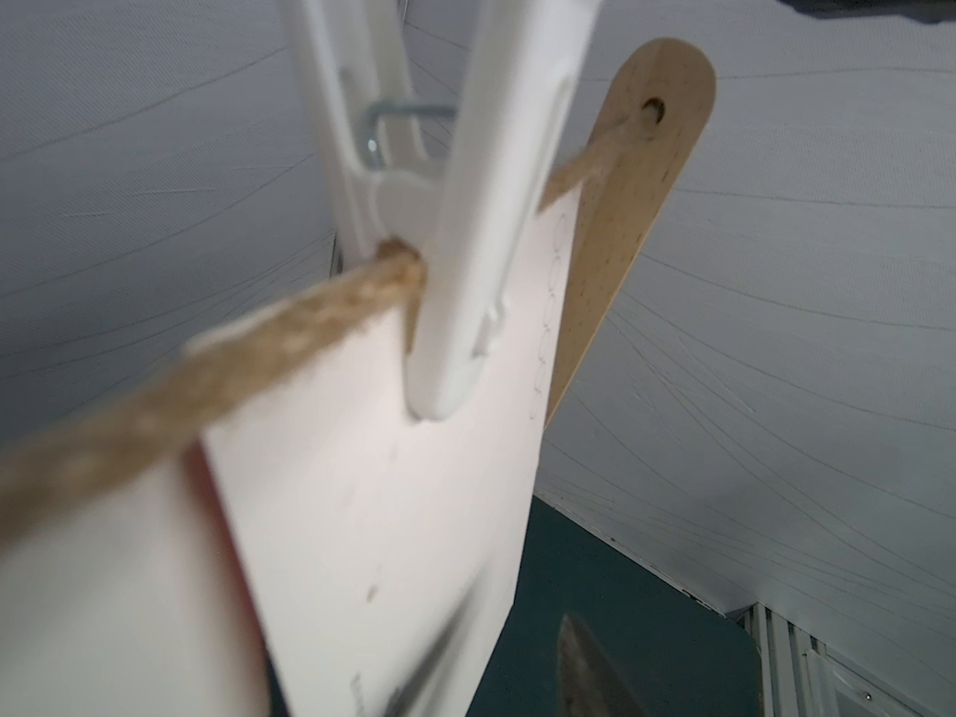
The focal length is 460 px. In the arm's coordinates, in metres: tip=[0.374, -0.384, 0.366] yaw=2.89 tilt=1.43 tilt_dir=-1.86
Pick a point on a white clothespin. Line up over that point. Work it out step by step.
White clothespin: at (490, 239)
Going straight down, the gripper lands at: (442, 677)
Error right in the picture ~ -0.019 m, ignoring height (the point only appears right of the landing spot because of the viewpoint)
Error up in the picture ~ 0.004 m
Picture right, in the arm's axes = (cos(yaw), sin(yaw)) = (cos(2.89), sin(2.89)) = (-0.969, 0.249)
Picture up, in the arm's axes = (-sin(yaw), cos(yaw)) = (-0.249, -0.969)
Move = error right * picture right + error up * picture up = -0.019 * (-0.969, 0.249) + 0.004 * (-0.249, -0.969) = (0.017, -0.009) m
Goal = tip + move = (0.374, -0.384) + (0.017, -0.009) = (0.391, -0.393) m
Length of the move = sqrt(0.017**2 + (-0.009)**2) = 0.019 m
Already lined up (within 0.02 m)? 0.019 < 0.02, so yes
